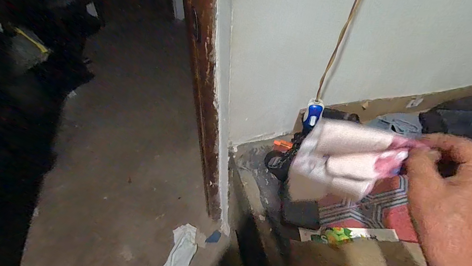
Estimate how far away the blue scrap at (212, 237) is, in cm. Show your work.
Edge pixels: (206, 242), (218, 230)
Real span ≈ 7.9 cm
Span in pixels = √((218 - 206)² + (242 - 230)²) = 17 px
Focal length ≈ 220 px
Depth = focal length · real span / span in pixels = 220 · 7.9 / 17 = 102.2 cm
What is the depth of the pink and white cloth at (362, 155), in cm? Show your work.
Edge pixels: (300, 145), (421, 145)
Real span ≈ 18.3 cm
Span in pixels = 421 - 300 = 121 px
Depth = focal length · real span / span in pixels = 220 · 18.3 / 121 = 33.3 cm
